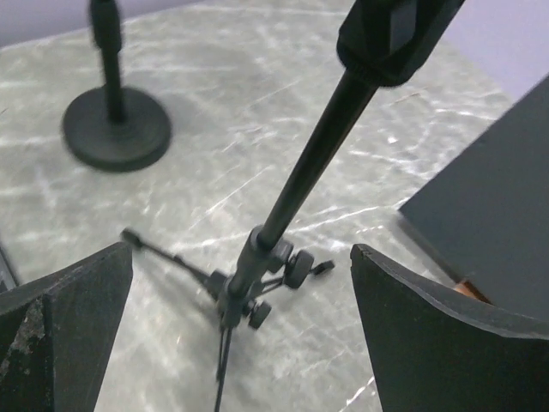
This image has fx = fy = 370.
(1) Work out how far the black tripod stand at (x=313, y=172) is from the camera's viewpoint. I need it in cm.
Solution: Roughly 13.3cm
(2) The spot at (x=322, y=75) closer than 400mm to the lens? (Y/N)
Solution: N
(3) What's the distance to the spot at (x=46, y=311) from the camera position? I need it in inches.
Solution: Roughly 3.4in
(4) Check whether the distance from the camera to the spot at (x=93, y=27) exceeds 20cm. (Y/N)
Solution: Y
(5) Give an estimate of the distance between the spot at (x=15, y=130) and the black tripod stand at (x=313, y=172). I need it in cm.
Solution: Roughly 36.0cm
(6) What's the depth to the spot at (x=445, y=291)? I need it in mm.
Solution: Roughly 97mm
